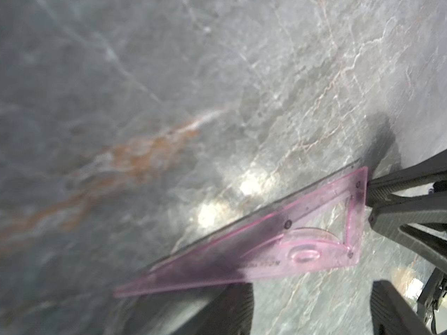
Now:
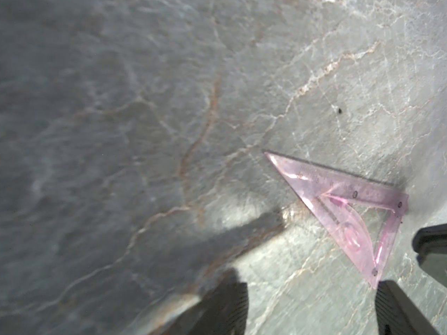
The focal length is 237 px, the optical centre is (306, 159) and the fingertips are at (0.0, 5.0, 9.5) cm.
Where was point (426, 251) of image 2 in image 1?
[377, 212]
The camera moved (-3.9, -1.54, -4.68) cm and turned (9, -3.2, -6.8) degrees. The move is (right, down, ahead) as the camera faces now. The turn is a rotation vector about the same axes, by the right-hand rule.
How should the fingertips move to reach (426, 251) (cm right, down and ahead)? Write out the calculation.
In image 1: (377, 212)
Lens distortion: small
With the camera's turn undone = (377, 212) rotated by (-9, 3.2, 6.8) degrees = (386, 264)
Shift in x = 386 - 426 = -40 px
Pixels from centre = 386 - 306 = 80 px
Depth = (focal length × move right - pixels from centre × move ahead) / shift = (237 × (-3.9) - 80 × (-4.68)) / (-40) = (-924.3 - (-374.4)) / (-40) = -549.9 / (-40) = 13.7 cm
Right of the camera ≈ 6.9 cm
Down from the camera ≈ 5.0 cm
From the fingertips = (right, down, depth) - fingertips = (6.9, 5.0, 13.7) - (0.0, 5.0, 9.5) = (6.9, 0.0, 4.2) cm
Between the fingers? no
